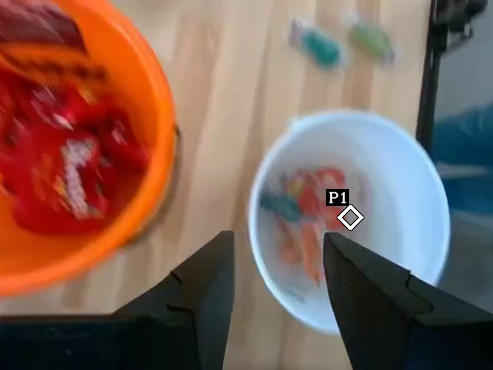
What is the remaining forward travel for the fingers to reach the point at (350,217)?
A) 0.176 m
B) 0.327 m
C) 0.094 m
A
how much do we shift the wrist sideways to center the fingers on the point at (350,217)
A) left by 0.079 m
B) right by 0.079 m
B
